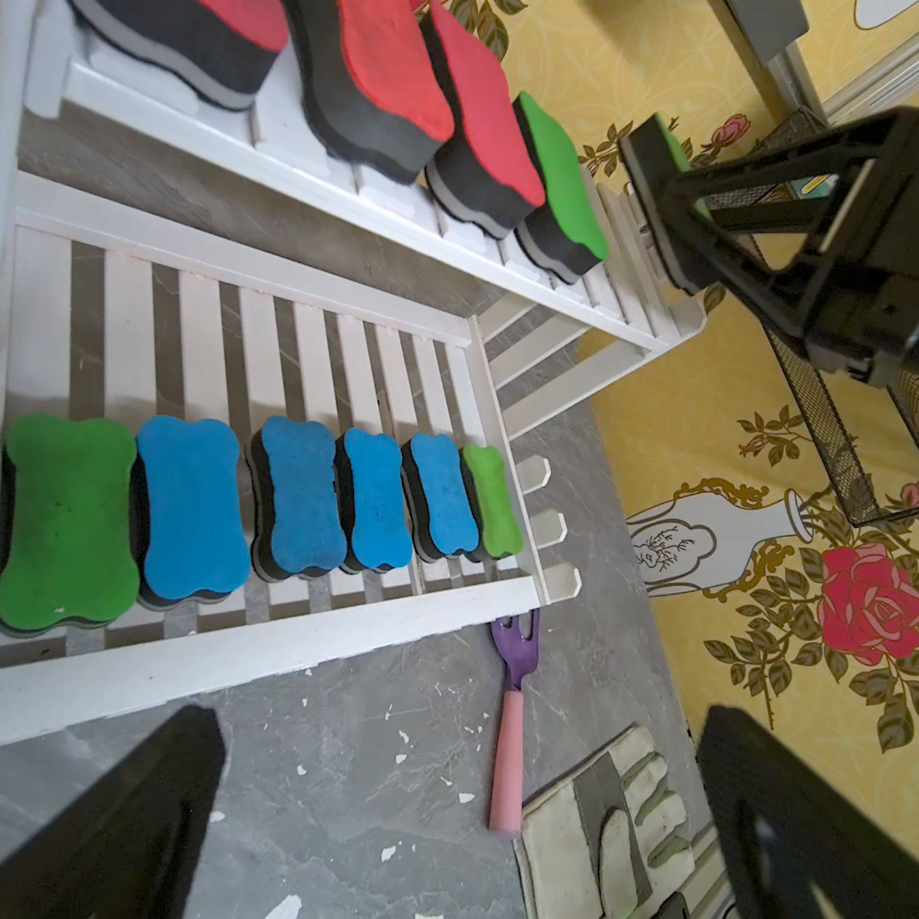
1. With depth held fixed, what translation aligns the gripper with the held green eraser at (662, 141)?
Right by 90 mm; up by 98 mm
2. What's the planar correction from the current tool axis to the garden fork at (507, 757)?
Right by 47 mm; down by 330 mm
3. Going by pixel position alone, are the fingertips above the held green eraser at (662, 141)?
No
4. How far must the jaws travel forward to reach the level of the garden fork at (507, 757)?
214 mm
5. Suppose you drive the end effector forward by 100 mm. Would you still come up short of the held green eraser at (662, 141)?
Yes
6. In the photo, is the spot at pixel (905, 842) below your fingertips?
Yes
